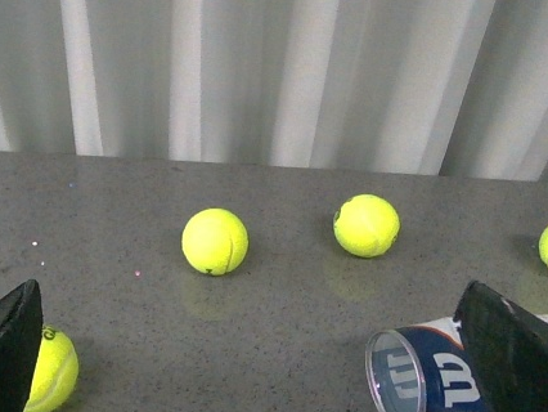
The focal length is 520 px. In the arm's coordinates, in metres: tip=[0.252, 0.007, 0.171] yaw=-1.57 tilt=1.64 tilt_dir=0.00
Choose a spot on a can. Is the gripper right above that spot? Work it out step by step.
Can: pixel (425, 393)
Spot straight below the gripper: below the image
Gap right in the image ≈ 0.155 m
Gap up in the image ≈ 0.175 m
Image right, in the arm's axes = (cos(yaw), sin(yaw)) = (cos(-1.57), sin(-1.57)) = (0.001, -1.000)
Image up, in the arm's axes = (-sin(yaw), cos(yaw)) = (1.000, 0.001)
Move = gap right · image right + gap up · image up = 0.155 · (0.001, -1.000) + 0.175 · (1.000, 0.001) = (0.175, -0.155) m
New position = tip + move = (0.252, 0.007) + (0.175, -0.155) = (0.427, -0.148) m
Distance to move = √(0.175² + (-0.155)²) = 0.234 m
Lined up (within 0.02 m)? 0.234 ≥ 0.02, so no
